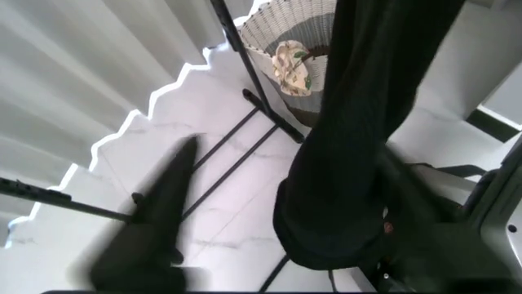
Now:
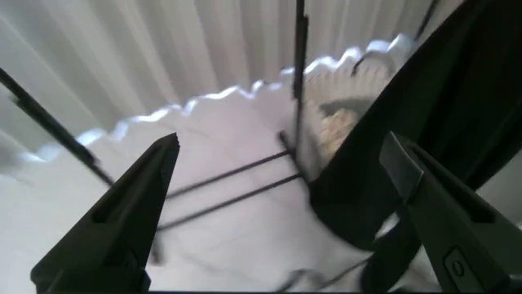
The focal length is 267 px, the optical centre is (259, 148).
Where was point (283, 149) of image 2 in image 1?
[252, 106]
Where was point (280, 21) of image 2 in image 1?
out of view
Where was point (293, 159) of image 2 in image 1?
[265, 113]
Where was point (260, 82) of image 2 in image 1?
[207, 49]
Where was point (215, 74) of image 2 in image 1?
[160, 63]
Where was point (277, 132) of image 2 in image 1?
[242, 91]
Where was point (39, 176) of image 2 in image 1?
[38, 231]
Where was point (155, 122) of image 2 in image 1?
[123, 135]
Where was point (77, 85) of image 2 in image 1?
[24, 131]
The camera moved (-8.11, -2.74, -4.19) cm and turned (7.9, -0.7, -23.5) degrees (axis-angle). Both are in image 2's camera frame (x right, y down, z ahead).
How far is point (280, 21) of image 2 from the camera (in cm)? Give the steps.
In image 1: out of view, so can't triangulate
Estimated depth ~ 142.3 cm
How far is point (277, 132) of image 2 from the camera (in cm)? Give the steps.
In image 1: (242, 91)
Lens distortion: small
Corrected for the turn = (242, 91) rotated by (-7.9, 0.7, 23.5) degrees = (262, 126)
Disparity in x = 262 - 277 = -15 px
Pixels from centre = 262 - 259 = 3 px
Depth = (focal length * move right - pixels from centre * move ahead) / disparity = (267 * (-8.11) - 3 * (-4.19)) / (-15) = (-2165.37 - (-12.57)) / (-15) = -2152.8 / (-15) = 143.5 cm
